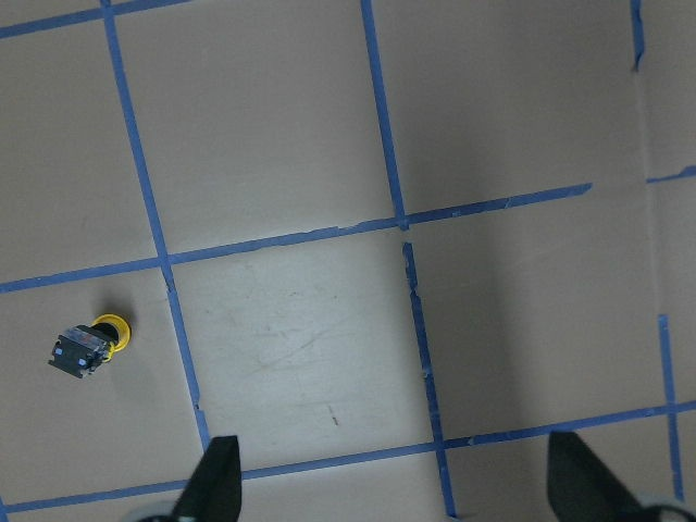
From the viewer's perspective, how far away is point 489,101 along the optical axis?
479 mm

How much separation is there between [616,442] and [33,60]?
27.50 inches

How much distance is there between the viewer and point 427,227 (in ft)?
1.633

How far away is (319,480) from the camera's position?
540mm

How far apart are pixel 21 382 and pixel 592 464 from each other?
22.88 inches

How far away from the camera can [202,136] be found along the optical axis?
1.605 ft

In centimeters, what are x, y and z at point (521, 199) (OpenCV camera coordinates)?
(16.6, -6.2, 49.2)

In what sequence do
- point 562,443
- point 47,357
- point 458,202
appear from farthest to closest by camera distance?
point 47,357
point 458,202
point 562,443

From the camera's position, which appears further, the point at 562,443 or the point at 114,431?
the point at 114,431

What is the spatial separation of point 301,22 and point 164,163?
0.617ft

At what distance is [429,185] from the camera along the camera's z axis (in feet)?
1.614

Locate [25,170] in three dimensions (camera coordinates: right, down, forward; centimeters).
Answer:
(-32.2, -9.2, 49.7)

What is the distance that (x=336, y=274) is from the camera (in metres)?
0.506

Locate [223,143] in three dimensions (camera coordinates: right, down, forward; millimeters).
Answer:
(-124, -117, 490)

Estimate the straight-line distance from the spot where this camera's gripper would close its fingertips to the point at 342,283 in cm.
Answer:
35.0

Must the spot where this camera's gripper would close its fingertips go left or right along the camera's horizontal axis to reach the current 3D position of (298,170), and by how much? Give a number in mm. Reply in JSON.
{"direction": "left", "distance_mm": 64}

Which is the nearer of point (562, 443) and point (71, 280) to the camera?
point (562, 443)

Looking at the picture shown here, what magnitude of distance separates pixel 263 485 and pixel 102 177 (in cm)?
35.9

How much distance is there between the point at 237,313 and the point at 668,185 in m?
0.442

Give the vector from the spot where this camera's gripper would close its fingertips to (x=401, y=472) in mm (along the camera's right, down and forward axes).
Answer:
(41, 165, 376)

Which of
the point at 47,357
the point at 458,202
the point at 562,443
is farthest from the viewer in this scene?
the point at 47,357

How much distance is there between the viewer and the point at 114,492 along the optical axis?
21.52 inches

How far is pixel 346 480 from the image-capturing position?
0.539m

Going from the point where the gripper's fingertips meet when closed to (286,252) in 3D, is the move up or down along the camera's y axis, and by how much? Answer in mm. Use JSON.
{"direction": "up", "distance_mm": 68}

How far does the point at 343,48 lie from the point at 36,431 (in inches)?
20.02

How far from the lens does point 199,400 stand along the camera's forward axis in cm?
52.9
